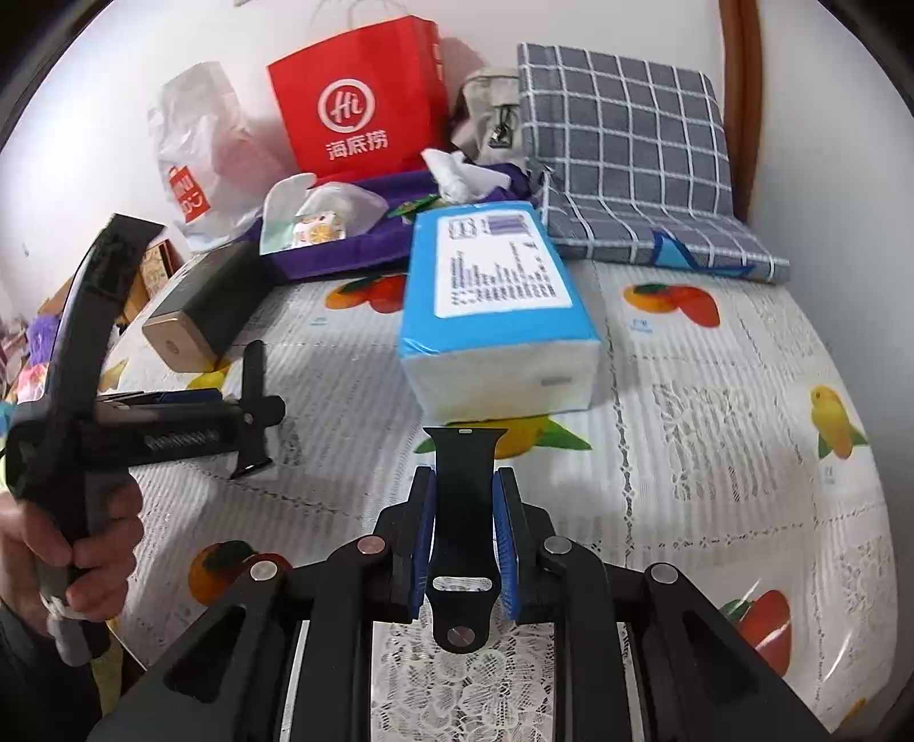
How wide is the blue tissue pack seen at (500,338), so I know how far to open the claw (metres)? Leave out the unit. 0.085
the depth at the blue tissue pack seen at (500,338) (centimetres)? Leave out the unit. 14.6
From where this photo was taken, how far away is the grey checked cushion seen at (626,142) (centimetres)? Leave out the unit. 29.7
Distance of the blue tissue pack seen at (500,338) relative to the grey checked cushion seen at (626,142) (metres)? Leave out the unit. 0.345
